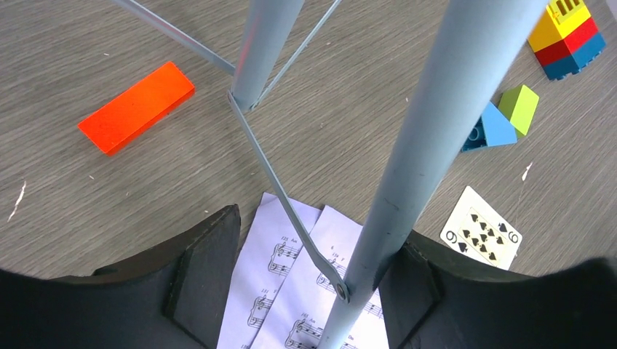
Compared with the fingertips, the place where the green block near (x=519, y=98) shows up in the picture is higher.
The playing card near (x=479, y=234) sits 23.9 cm from the gripper's fingertips.
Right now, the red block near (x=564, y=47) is 37.8 cm from the gripper tips.
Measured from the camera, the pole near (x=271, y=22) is 14.1 cm away.
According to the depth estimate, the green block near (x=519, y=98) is 31.7 cm from the camera.
